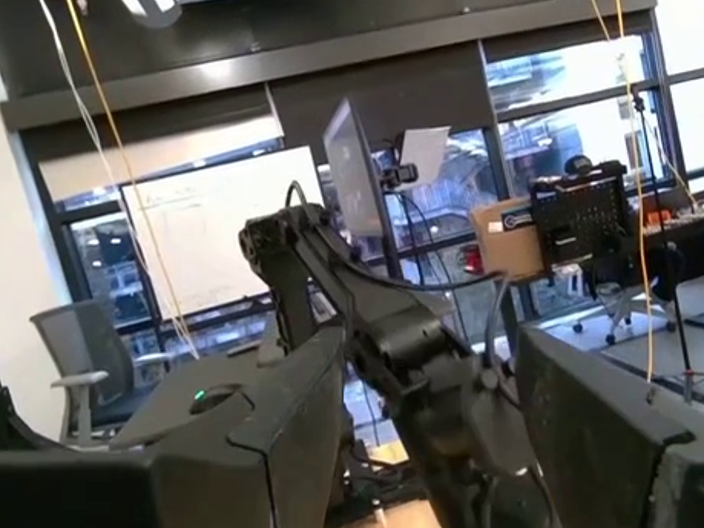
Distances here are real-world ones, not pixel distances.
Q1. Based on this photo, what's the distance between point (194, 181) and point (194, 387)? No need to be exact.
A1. Around 2.2 metres.

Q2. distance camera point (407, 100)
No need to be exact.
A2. 3.5 metres or so.

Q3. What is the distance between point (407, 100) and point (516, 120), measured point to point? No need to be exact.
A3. That's roughly 0.9 metres.

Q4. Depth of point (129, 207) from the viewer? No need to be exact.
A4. The depth is 3.2 metres.

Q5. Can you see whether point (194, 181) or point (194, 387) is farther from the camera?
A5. Point (194, 181) is farther.

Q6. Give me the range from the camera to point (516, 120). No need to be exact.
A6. Depth: 3.7 metres.

